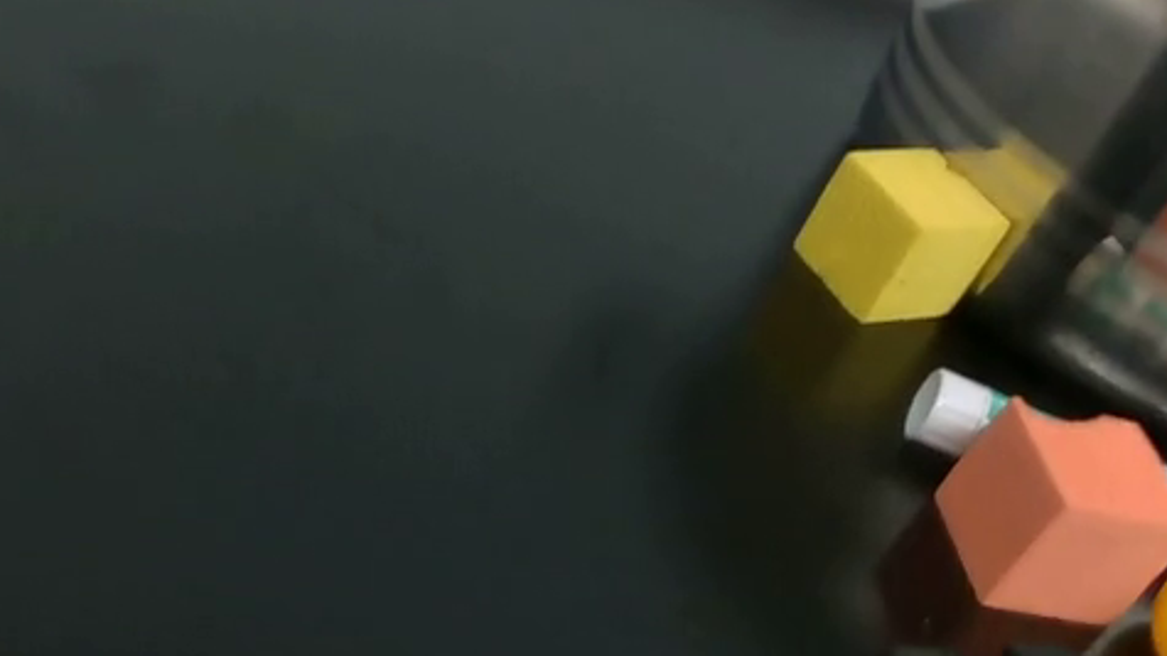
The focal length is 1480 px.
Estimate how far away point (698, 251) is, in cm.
42.9
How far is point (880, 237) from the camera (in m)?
0.419
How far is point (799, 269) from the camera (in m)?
0.438
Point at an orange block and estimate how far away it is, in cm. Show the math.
Location: (1065, 519)
Edges: (980, 602), (1139, 431)
Apparent size = √((1139 - 980)² + (602 - 431)²) = 233 px
True size ≈ 5.6 cm
Depth = focal length × true size / apparent size = 1480 × 5.6 / 233 = 35.6 cm
